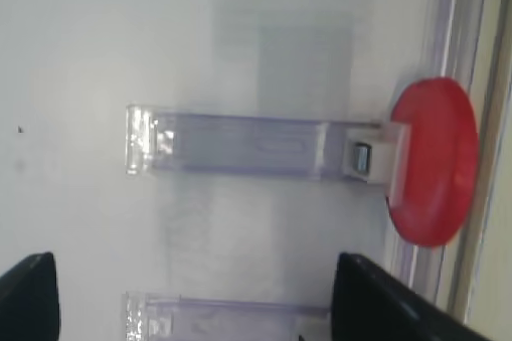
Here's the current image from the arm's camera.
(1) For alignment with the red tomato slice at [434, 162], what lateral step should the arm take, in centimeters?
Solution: Something like 11.1 cm right.
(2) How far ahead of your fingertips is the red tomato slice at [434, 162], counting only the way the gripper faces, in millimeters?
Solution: It's 106 mm.
